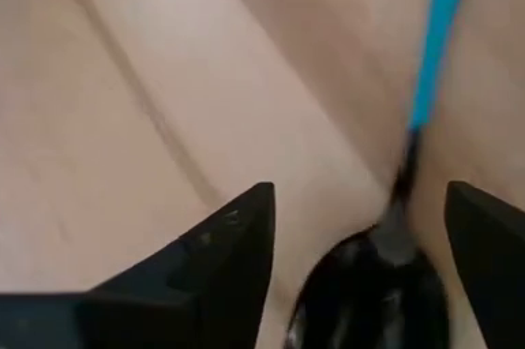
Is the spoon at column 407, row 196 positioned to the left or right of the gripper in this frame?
Right.
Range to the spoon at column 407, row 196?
0.122 meters.
